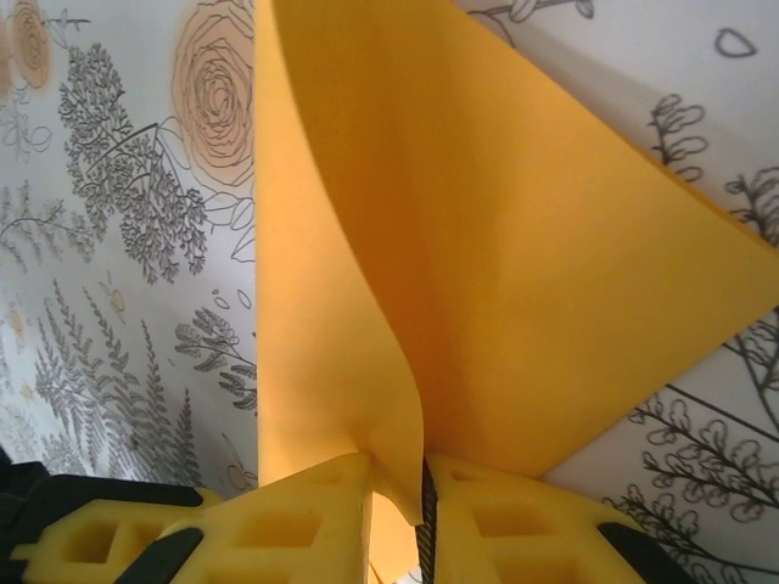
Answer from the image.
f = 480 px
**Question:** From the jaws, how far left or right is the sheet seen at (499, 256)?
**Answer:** 1.4 centimetres to the right

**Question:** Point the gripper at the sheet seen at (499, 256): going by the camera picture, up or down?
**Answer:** up

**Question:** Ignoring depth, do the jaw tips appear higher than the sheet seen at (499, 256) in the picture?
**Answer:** no

